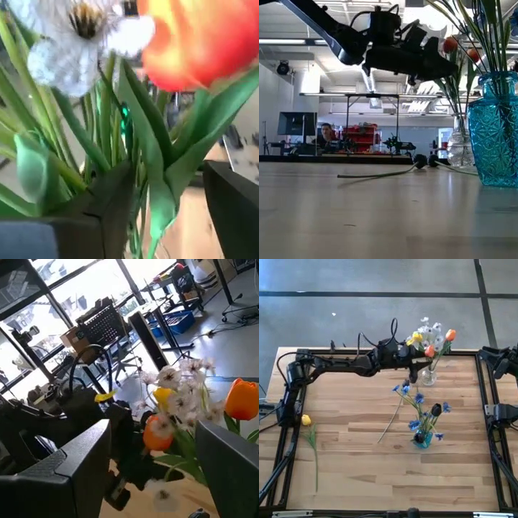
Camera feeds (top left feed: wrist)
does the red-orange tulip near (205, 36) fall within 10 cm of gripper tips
Yes

